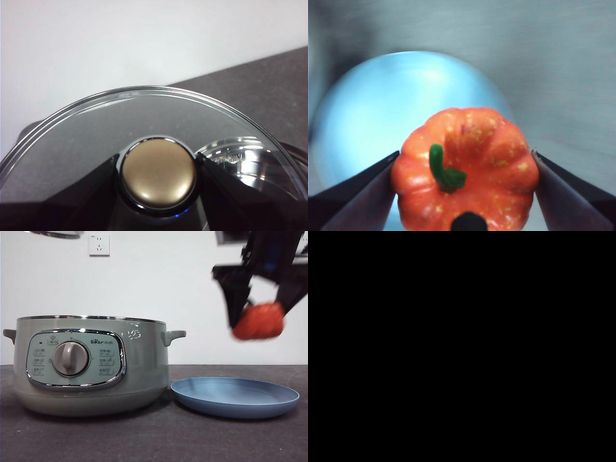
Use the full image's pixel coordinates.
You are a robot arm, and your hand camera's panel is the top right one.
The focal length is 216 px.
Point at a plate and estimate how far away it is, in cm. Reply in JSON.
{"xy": [370, 116], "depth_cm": 25.5}
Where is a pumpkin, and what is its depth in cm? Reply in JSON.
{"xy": [466, 166], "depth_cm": 10.1}
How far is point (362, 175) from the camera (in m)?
0.096
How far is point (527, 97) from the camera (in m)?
0.291
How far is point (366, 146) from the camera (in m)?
0.250
